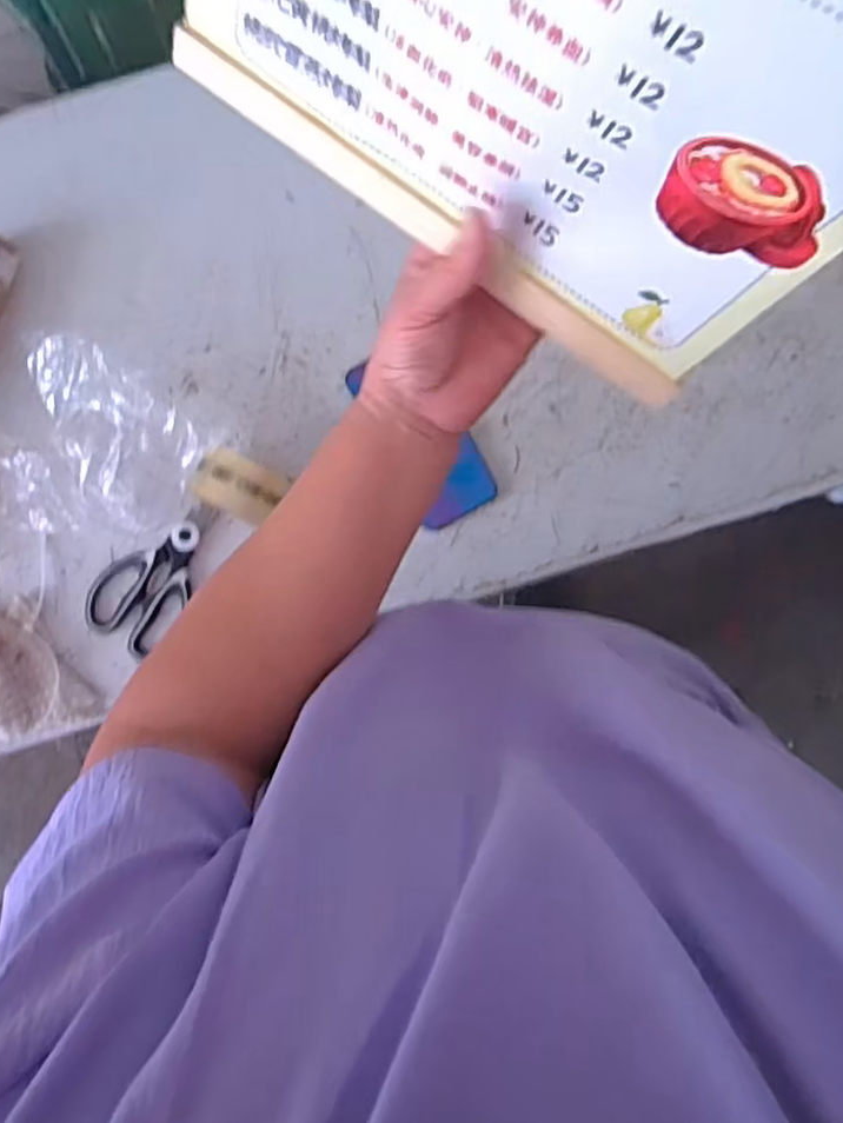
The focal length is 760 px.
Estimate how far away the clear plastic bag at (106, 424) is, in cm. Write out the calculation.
Endpoints: (78, 336), (78, 532)
Physical size ≈ 17.2 cm
Apparent size = 532 - 336 = 196 px
Distance = focal length * physical size / apparent size = 760 * 17.2 / 196 = 66.7 cm
